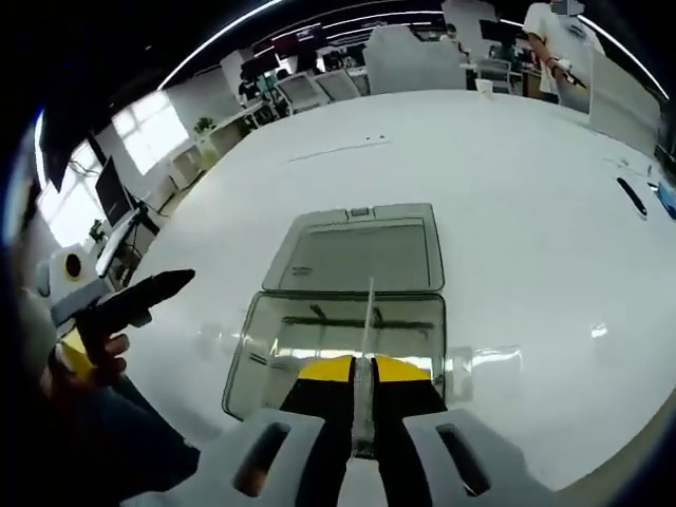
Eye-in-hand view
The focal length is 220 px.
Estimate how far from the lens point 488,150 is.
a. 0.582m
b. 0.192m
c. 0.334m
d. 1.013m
c
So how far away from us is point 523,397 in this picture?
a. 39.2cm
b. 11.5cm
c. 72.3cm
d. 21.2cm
b
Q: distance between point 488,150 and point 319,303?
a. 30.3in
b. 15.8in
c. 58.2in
b
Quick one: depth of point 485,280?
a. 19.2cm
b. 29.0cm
a
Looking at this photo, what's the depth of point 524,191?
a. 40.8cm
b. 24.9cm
b
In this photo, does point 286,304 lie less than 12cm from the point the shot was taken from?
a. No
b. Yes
a
